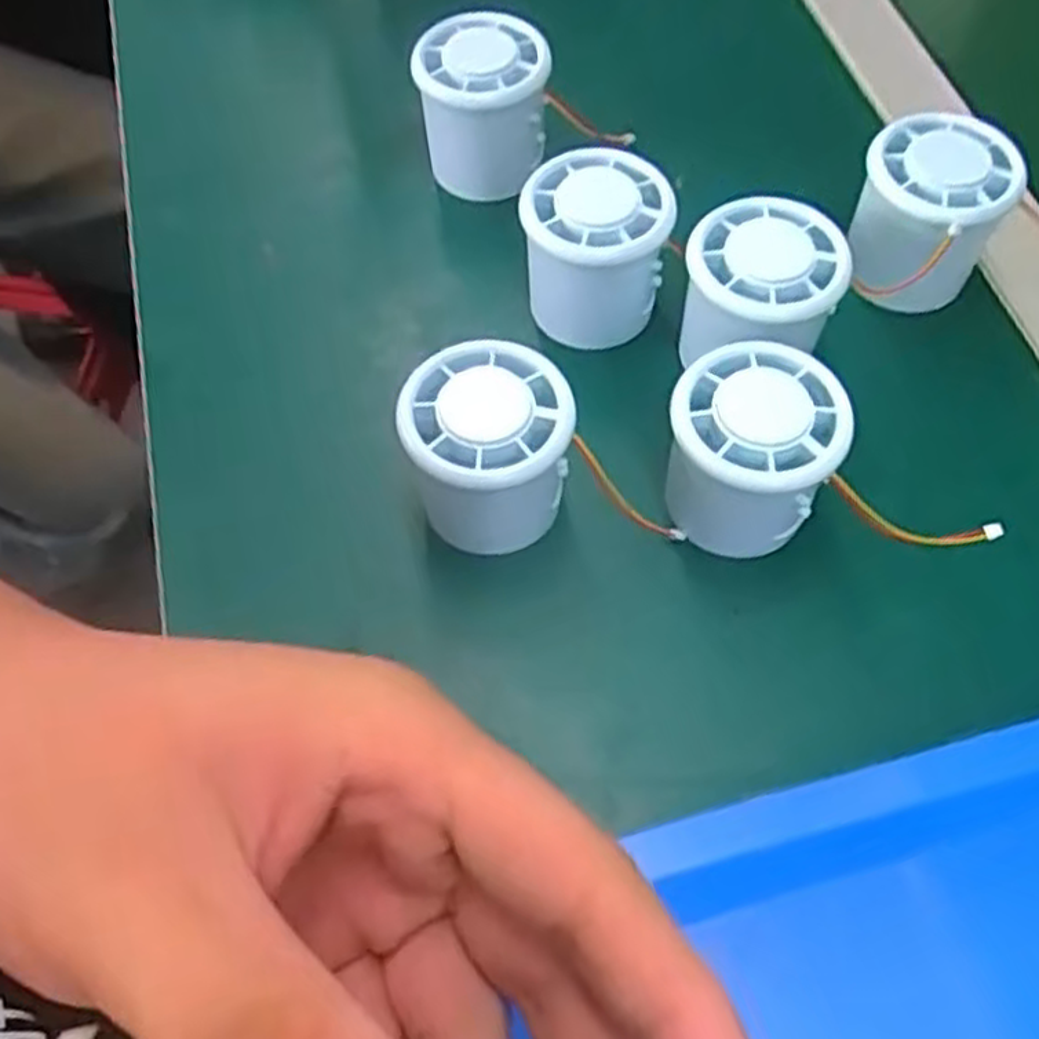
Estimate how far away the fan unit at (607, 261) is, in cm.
39.4
